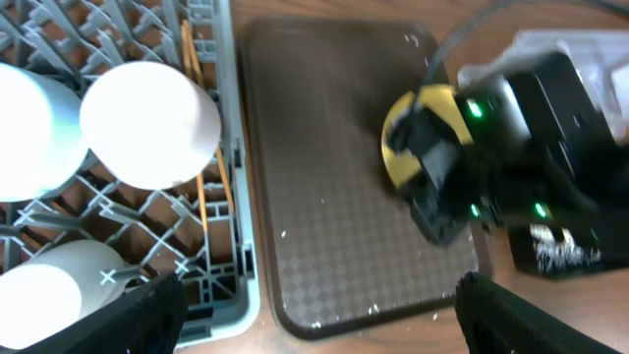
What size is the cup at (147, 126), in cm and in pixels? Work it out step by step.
Real span ≈ 10.4 cm
Edges: (111, 171), (187, 77)
Span in pixels = sqrt((187 - 111)^2 + (171 - 77)^2) = 121 px
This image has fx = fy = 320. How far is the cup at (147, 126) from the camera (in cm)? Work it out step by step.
Distance from the camera = focal length * real span / span in pixels = 320 * 10.4 / 121 = 27.5 cm
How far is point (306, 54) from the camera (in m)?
0.43
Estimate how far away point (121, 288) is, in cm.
29.2
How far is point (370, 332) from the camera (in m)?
0.38
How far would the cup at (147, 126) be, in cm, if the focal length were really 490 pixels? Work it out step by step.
Distance from the camera = focal length * real span / span in pixels = 490 * 10.4 / 121 = 42.1 cm
